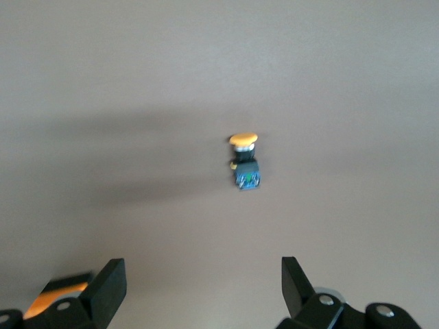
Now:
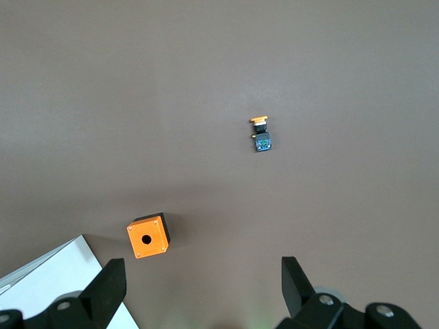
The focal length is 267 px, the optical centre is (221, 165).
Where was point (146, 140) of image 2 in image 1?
[57, 165]
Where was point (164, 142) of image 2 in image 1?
[88, 169]
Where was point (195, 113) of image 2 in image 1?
[138, 123]
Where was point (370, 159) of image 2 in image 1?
[392, 195]
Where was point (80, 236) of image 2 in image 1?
out of view
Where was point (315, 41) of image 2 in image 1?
[342, 13]
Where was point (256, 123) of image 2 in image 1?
[238, 148]
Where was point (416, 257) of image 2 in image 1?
[426, 310]
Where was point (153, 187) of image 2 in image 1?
[74, 235]
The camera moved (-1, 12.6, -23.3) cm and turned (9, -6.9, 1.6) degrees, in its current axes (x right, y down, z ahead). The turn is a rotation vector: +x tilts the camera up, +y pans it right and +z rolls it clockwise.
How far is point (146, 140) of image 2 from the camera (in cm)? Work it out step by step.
Match in image 1: (57, 165)
Lens distortion: small
Without the rotation = (57, 165) rotated by (-9, 6.9, -1.6) degrees = (97, 210)
Disparity in y = 210 - 140 = 70 px
Pixels from centre = 210 - 165 = 45 px
Depth = (focal length * move down - pixels from centre * move ahead) / disparity = (267 * 12.6 - 45 * (-23.3)) / 70 = (3364.2 - (-1048.5)) / 70 = 4412.7 / 70 = 63.0 cm
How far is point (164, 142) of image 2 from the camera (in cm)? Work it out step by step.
Match in image 1: (88, 169)
Lens distortion: small
Without the rotation = (88, 169) rotated by (-9, 6.9, -1.6) degrees = (125, 213)
Disparity in y = 213 - 142 = 71 px
Pixels from centre = 213 - 165 = 48 px
Depth = (focal length * move down - pixels from centre * move ahead) / disparity = (267 * 12.6 - 48 * (-23.3)) / 71 = (3364.2 - (-1118.4)) / 71 = 4482.6 / 71 = 63.1 cm
